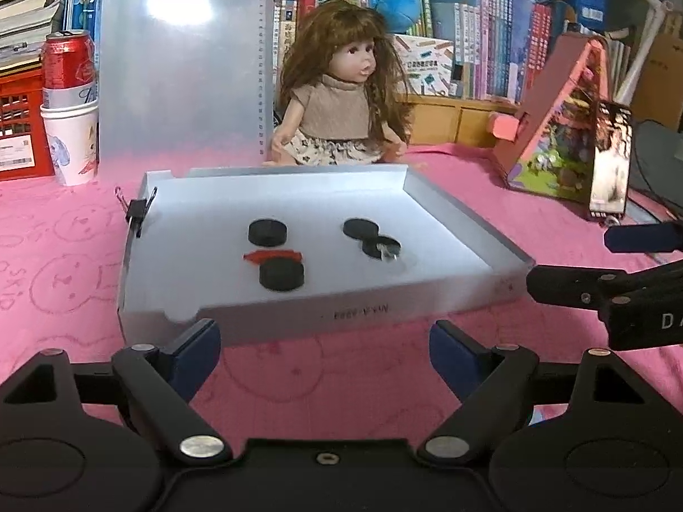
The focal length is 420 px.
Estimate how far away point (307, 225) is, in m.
0.391
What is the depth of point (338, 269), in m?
0.332
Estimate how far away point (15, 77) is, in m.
0.383
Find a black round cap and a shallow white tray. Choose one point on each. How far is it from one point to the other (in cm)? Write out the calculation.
Black round cap: pixel (266, 232), depth ≈ 35.2 cm
Shallow white tray: pixel (184, 272), depth ≈ 30.1 cm
Offset in the image plane ≈ 6.3 cm
Depth offset = 35.2 − 30.1 = 5.1 cm
Distance = √(offset in the image plane² + depth offset²) = √(6.3² + 5.1²) = 8.1 cm
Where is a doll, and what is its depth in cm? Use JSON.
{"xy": [340, 75], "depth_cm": 50.6}
